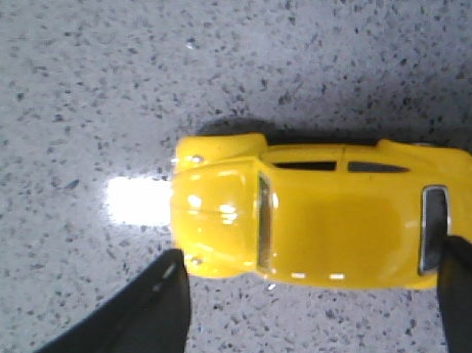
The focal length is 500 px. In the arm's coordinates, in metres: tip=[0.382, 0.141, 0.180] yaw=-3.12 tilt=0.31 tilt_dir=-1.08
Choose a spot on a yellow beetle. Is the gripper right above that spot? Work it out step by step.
Yellow beetle: at (308, 214)
Going straight down, the gripper lands at: (337, 240)
Offset right in the image ≈ -0.009 m
Offset up in the image ≈ 0.008 m
Image right, in the arm's axes = (cos(yaw), sin(yaw)) = (cos(-3.12), sin(-3.12)) = (-1.000, -0.022)
Image up, in the arm's axes = (-sin(yaw), cos(yaw)) = (0.022, -1.000)
Move = offset right * image right + offset up * image up = -0.009 * (-1.000, -0.022) + 0.008 * (0.022, -1.000) = (0.009, -0.008) m
Goal = tip + move = (0.382, 0.141) + (0.009, -0.008) = (0.391, 0.133) m
Distance to move = sqrt(0.009^2 + (-0.008)^2) = 0.012 m
Lined up (within 0.02 m)? 0.012 < 0.02, so yes
